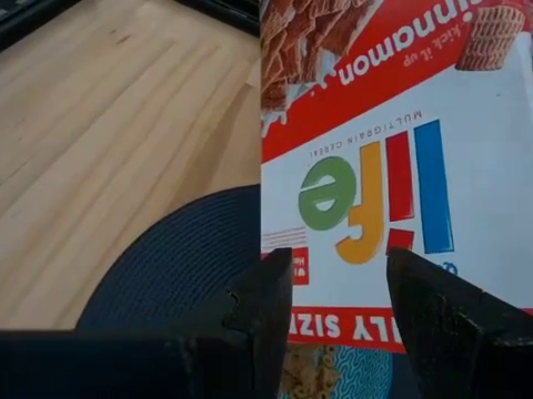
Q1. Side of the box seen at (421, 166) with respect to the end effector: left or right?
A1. Right

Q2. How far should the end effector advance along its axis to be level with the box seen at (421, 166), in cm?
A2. About 9.1 cm

